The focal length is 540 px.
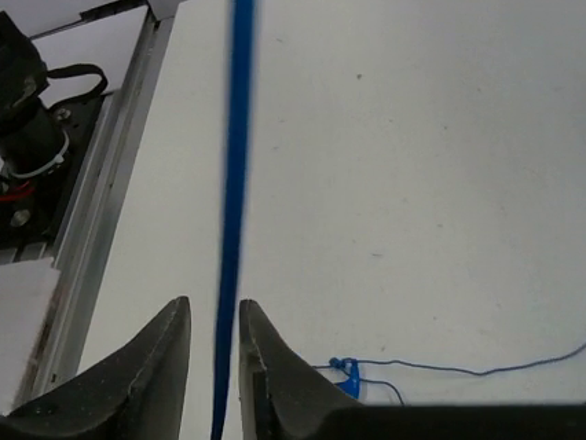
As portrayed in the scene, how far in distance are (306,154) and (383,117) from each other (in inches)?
2.70

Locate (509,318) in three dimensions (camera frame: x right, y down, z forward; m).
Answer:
(0.118, 0.054, 0.306)

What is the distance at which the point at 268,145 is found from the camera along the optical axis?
0.46 metres

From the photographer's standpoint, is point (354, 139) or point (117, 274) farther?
point (354, 139)

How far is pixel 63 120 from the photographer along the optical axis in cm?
55.2

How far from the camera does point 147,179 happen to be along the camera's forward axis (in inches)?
18.42

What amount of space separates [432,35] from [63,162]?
1.176 feet

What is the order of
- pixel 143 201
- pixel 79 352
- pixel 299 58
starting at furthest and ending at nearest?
pixel 299 58 → pixel 143 201 → pixel 79 352

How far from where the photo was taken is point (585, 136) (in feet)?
1.25

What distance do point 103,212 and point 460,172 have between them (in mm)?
288

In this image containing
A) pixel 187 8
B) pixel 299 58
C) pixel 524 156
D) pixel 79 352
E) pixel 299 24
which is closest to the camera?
pixel 79 352

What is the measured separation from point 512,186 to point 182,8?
1.598 ft

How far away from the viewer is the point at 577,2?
48.3 centimetres

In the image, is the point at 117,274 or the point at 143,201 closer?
the point at 117,274

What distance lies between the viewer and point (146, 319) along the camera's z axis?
0.36 meters

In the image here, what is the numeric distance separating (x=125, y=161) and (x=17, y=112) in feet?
0.34

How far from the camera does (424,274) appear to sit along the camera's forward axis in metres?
0.34

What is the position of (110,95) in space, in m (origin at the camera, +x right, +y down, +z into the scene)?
(-0.200, -0.136, 0.580)

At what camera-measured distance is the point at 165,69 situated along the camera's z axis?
0.59m

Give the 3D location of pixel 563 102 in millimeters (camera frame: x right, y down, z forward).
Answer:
(191, -83, 408)

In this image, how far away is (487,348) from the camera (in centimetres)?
29.7

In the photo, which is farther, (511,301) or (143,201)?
(143,201)

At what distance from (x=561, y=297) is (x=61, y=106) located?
0.51 m
